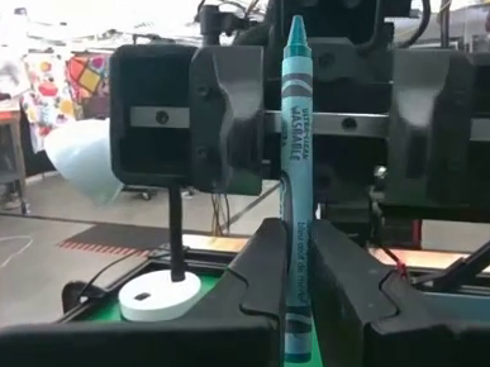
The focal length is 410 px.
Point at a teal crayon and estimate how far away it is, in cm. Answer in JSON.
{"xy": [294, 163], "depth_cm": 10.7}
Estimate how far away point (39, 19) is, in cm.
486.6
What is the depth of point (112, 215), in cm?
383.9
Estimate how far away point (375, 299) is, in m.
0.065
